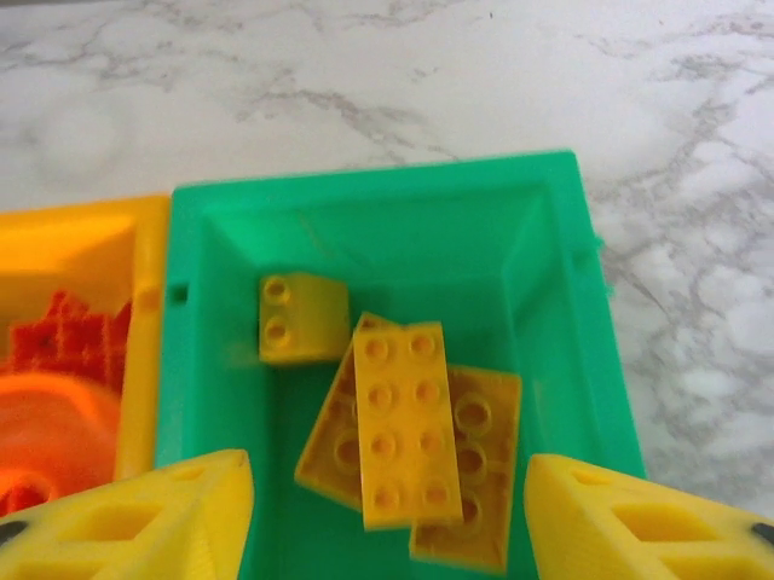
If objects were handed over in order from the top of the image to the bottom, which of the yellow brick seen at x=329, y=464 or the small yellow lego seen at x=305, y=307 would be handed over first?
the small yellow lego

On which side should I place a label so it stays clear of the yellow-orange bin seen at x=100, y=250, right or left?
right

